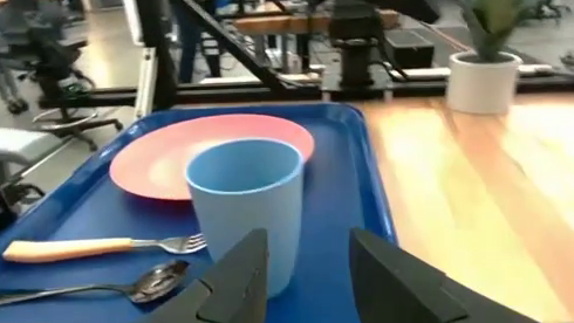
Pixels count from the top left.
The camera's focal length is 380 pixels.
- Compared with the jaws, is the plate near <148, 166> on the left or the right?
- Left.
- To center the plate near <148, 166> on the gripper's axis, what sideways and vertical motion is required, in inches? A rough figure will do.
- 7 inches to the left / 4 inches down.
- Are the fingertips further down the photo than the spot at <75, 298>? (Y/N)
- N.
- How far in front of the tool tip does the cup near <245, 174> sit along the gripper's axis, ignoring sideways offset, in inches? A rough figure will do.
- 7 inches.
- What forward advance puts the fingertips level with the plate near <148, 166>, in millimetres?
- 363 millimetres.
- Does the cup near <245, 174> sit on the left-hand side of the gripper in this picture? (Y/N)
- Y.
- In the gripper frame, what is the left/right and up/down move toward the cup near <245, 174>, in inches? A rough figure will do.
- 2 inches to the left / 2 inches down.
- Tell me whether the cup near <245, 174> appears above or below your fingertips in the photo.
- Above.
